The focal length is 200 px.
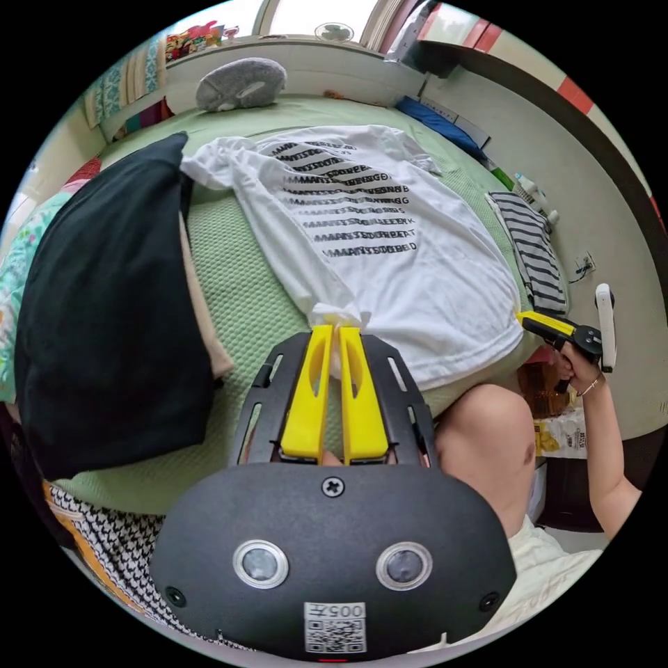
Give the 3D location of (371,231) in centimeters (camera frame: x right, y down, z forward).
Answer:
(5.6, -18.0, 29.5)

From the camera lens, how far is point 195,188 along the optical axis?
0.248 m

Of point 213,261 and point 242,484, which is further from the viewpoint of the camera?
point 213,261

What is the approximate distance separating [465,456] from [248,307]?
371 millimetres

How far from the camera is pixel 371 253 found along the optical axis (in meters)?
0.285

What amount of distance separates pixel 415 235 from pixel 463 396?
29.6 centimetres

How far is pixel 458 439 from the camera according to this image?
0.247 metres

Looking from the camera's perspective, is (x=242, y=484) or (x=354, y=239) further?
(x=354, y=239)

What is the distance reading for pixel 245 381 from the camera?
0.215 meters

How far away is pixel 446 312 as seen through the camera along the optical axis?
0.911 feet

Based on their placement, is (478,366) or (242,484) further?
(478,366)

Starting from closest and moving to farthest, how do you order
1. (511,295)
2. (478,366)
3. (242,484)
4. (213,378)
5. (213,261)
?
1. (242,484)
2. (213,378)
3. (213,261)
4. (478,366)
5. (511,295)

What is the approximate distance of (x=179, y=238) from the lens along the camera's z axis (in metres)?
0.154

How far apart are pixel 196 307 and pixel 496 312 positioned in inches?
18.78

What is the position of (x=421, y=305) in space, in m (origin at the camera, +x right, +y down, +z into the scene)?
(0.124, -0.051, 0.273)

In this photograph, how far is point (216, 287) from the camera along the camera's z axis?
226mm

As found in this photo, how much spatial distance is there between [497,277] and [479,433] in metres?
0.331

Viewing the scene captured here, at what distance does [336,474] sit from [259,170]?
415 millimetres

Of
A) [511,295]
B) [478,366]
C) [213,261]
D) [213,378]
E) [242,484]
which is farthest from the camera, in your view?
[511,295]

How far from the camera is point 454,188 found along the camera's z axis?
1.368 ft

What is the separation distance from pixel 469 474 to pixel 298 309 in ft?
1.105

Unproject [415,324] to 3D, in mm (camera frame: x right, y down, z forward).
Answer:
(106, -20, 253)

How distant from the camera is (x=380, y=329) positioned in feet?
0.811
